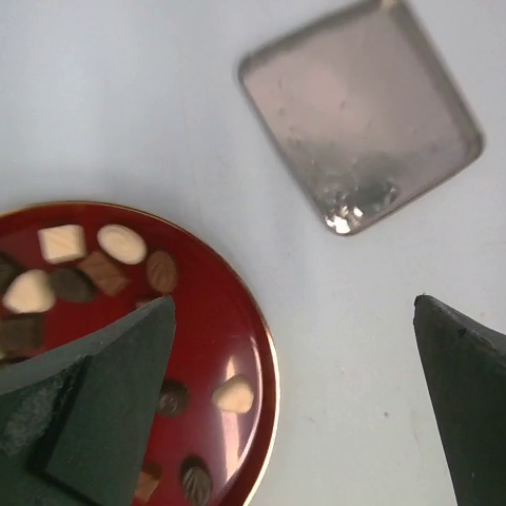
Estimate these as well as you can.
Question: If a pan meant to centre the white block at pixel column 63, row 245 went the right way but far too far, which edge of the view would the white block at pixel column 63, row 245 drift toward, left or right?
Answer: Right.

Question: Within the frame, could more equal-width items be lined up side by side to the left of the white block at pixel column 63, row 245 than to its right?
Answer: No.

